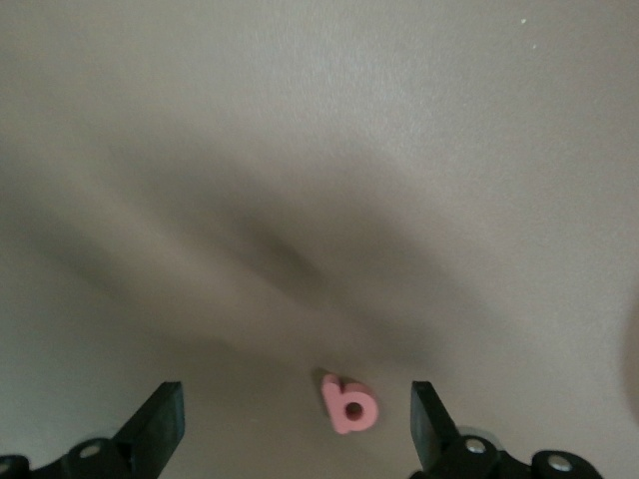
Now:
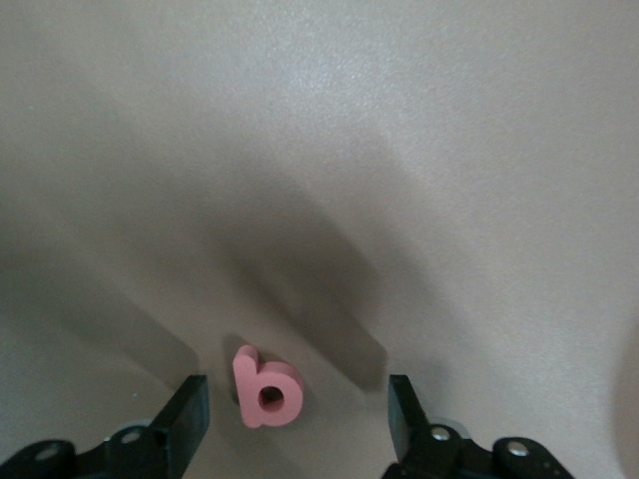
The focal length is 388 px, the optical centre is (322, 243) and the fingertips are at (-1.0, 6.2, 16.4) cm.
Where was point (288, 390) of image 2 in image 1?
[365, 403]
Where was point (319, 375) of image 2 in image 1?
[386, 389]
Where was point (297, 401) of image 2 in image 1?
[373, 410]
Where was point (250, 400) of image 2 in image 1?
[337, 414]
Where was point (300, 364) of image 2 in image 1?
[371, 383]
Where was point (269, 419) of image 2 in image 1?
[354, 426]
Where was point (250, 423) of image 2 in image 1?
[340, 431]
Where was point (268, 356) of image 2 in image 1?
[347, 380]
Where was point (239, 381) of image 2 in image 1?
[328, 402]
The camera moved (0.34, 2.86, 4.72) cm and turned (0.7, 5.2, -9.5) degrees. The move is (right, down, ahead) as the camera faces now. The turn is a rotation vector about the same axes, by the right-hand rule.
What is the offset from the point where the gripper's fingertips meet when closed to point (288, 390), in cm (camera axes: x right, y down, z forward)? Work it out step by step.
Same point in image 1: (365, 403)
Lens distortion: small
With the camera's turn undone = (365, 403) rotated by (-0.7, -5.2, 9.5) degrees = (303, 410)
Disparity in y = 410 - 390 = 20 px
Pixels from centre = 410 - 243 = 167 px
Depth = (focal length * move down - pixels from centre * move ahead) / disparity = (388 * 2.86 - 167 * 4.72) / 20 = (1109.68 - 788.24) / 20 = 321.44 / 20 = 16.1 cm
Right of the camera = (x - centre x) * depth / focal length = (288 - 322) * 16.1 / 388 = -1.4 cm
Down from the camera = (y - centre y) * depth / focal length = (390 - 243) * 16.1 / 388 = 6.1 cm
Offset = (right, down, depth) - fingertips = (-1.4, 6.1, 16.1) - (-1.0, 6.2, 16.4) = (-0.4, -0.1, -0.3) cm
Would closing now pinch that exact spot? yes
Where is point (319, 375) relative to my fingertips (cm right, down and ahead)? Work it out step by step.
Same point in image 1: (386, 389)
Lens distortion: small
With the camera's turn undone = (386, 389) rotated by (-0.7, -5.2, 9.5) degrees = (325, 399)
Disparity in y = 399 - 375 = 24 px
Pixels from centre = 399 - 243 = 156 px
Depth = (focal length * move down - pixels from centre * move ahead) / disparity = (388 * 2.86 - 156 * 4.72) / 24 = (1109.68 - 736.32) / 24 = 373.36 / 24 = 15.6 cm
Right of the camera = (x - centre x) * depth / focal length = (319 - 322) * 15.6 / 388 = -0.1 cm
Down from the camera = (y - centre y) * depth / focal length = (375 - 243) * 15.6 / 388 = 5.3 cm
Offset = (right, down, depth) - fingertips = (-0.1, 5.3, 15.6) - (-1.0, 6.2, 16.4) = (0.9, -0.9, -0.8) cm
Would closing now pinch that exact spot? yes
